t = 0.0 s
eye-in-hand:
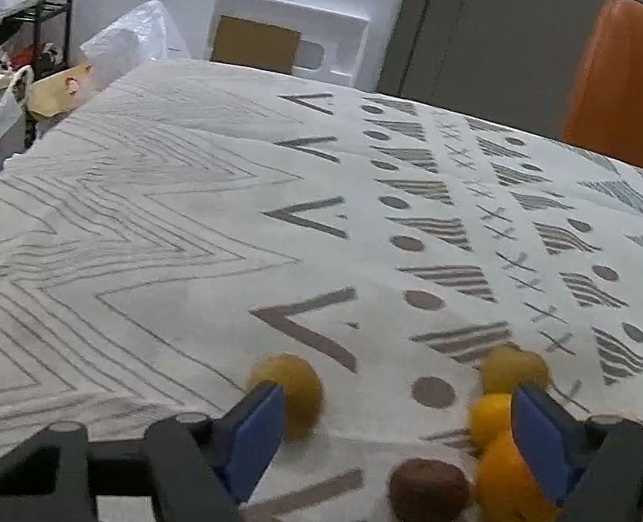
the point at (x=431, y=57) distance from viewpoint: 162.4 cm.
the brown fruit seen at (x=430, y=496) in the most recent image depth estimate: 16.5 cm.
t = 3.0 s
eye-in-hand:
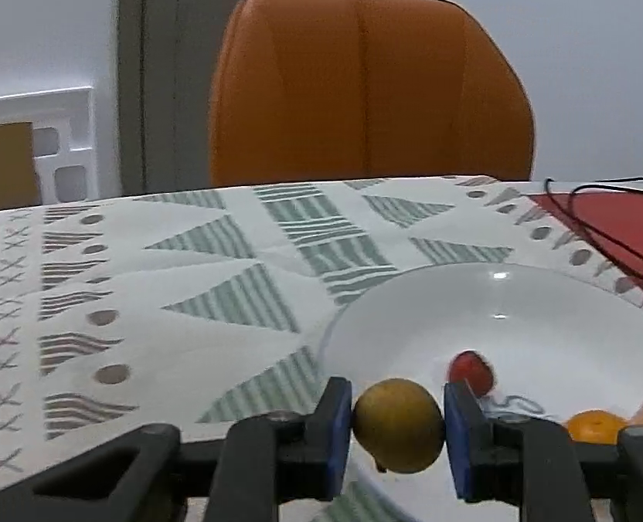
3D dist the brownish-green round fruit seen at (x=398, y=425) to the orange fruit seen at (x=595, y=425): 14.8 cm.
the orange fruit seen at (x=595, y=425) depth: 22.7 cm.
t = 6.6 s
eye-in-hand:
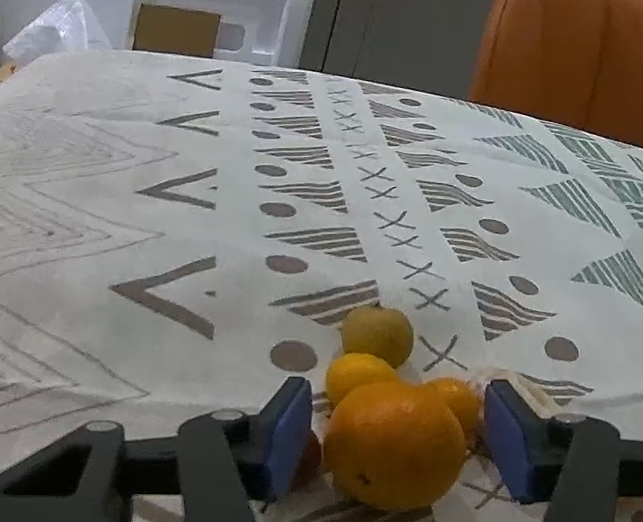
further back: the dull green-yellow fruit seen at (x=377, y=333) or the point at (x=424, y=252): The point at (x=424, y=252).
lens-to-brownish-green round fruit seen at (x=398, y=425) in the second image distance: 12.7 cm.
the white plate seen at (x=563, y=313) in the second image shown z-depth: 32.1 cm.
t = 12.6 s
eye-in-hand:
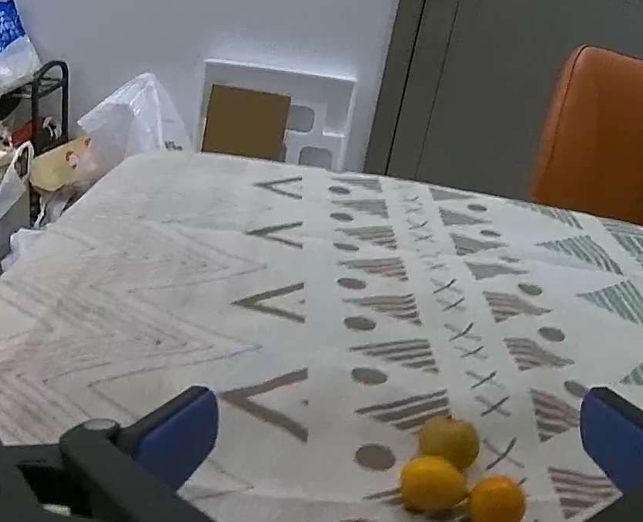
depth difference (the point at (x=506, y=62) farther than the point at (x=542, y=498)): 136.7 cm.
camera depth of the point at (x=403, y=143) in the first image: 41.0 cm.
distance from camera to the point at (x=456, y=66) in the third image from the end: 78.3 cm.
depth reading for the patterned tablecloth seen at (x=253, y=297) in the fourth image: 34.5 cm.
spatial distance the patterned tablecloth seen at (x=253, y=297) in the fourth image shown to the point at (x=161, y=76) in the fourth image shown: 153.7 cm.
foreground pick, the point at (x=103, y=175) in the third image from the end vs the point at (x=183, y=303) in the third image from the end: The point at (x=183, y=303) in the third image from the end.
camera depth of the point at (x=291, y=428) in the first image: 19.0 cm.
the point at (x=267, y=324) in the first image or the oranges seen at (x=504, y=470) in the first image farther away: The point at (x=267, y=324) in the first image.
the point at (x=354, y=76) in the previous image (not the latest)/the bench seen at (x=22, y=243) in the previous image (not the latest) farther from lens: The point at (x=354, y=76) in the previous image (not the latest).
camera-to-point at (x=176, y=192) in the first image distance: 30.0 cm.
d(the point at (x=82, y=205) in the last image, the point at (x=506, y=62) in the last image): 150.6 cm.
